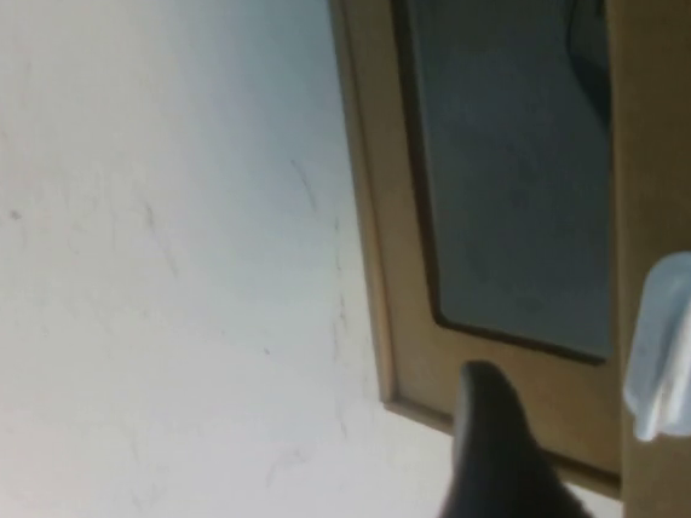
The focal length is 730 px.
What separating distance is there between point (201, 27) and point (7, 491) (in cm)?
16.0

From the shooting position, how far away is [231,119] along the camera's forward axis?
261 millimetres

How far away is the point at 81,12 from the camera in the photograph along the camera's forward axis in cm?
21.8

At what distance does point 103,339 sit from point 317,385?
0.105 m

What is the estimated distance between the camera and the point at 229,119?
10.25 inches

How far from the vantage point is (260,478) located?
0.962ft

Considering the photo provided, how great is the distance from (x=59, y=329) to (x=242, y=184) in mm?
83

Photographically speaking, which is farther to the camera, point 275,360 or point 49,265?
point 275,360

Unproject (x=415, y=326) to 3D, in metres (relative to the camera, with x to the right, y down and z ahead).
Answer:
(0.031, 0.030, 0.324)

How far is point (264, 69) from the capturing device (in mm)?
269

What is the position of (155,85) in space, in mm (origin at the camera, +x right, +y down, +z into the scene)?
(-61, -56, 238)

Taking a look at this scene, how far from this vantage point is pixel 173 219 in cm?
24.8

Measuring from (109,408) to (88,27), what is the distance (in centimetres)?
12.0

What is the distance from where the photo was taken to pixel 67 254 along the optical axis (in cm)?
22.2

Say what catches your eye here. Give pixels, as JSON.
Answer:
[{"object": "grey window", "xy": [500, 159]}]

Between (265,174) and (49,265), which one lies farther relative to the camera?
(265,174)

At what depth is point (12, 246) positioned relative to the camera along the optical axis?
210mm
